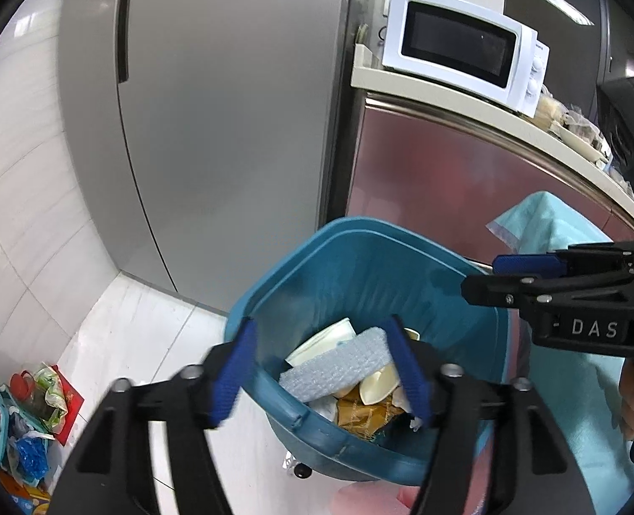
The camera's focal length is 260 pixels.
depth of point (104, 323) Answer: Roughly 85.1 centimeters.
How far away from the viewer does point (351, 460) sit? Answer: I'd say 9.6 centimeters.
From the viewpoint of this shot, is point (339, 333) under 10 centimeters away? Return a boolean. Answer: False
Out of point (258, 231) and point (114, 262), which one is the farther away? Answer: The farther one is point (114, 262).
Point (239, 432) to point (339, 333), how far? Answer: Just about 68.5 centimeters.
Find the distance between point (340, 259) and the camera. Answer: The depth is 26.3 centimeters.
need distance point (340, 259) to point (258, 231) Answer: approx 37.0 centimeters
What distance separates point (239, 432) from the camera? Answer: The camera is 67.8 centimeters from point (239, 432).
